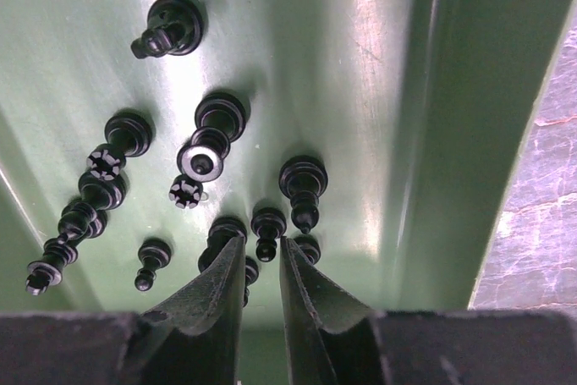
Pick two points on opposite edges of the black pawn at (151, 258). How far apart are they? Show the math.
Actual size ≈ 2.3 cm
Endpoints: (134, 282), (164, 242)
Size in pixels = √((164 − 134)² + (282 − 242)²) = 50 px
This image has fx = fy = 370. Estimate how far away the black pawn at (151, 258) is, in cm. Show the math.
Depth = focal length × actual size / size in pixels = 370 × 2.3 / 50 = 17.0 cm
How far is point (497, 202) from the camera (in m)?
0.084
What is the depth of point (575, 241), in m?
0.162
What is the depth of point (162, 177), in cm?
15.4
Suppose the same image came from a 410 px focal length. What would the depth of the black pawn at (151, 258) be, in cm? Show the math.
Depth = focal length × actual size / size in pixels = 410 × 2.3 / 50 = 18.9 cm
